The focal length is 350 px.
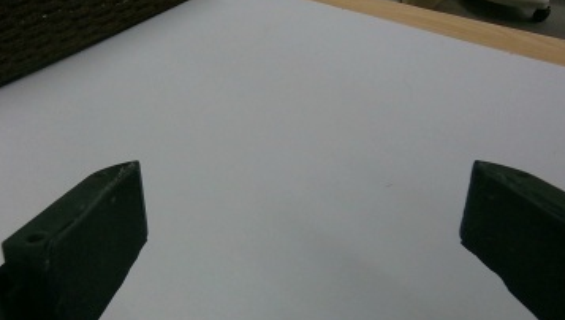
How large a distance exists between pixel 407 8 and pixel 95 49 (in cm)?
41.3

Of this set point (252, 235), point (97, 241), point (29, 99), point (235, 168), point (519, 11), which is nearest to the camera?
point (97, 241)

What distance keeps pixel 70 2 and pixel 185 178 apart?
0.28m

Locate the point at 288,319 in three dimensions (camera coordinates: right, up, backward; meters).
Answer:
(0.003, -0.087, -0.190)

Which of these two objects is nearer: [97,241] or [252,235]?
[97,241]

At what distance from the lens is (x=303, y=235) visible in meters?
0.23

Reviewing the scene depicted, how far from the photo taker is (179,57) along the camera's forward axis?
39.0 cm

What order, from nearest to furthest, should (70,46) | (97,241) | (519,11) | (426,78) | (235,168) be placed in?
(97,241) → (235,168) → (426,78) → (70,46) → (519,11)

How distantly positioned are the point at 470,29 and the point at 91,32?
46.6 cm

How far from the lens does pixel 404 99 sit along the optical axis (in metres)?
0.31

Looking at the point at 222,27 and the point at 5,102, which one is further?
the point at 222,27

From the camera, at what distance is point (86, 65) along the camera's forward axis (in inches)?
15.42

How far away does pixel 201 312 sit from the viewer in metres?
0.20

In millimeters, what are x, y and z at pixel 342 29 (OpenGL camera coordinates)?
(71, 155, -405)

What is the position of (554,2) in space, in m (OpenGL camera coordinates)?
(1.287, 0.747, -1.643)

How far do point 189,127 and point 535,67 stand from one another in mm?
328

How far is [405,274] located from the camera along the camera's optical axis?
0.665 feet

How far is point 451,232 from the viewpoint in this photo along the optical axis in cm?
21.9

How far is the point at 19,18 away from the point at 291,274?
0.39 meters

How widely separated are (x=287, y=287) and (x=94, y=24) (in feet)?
1.30

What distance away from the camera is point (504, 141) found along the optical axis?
0.27 m

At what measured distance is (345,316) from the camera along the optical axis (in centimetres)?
18.9

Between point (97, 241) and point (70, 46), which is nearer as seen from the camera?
point (97, 241)
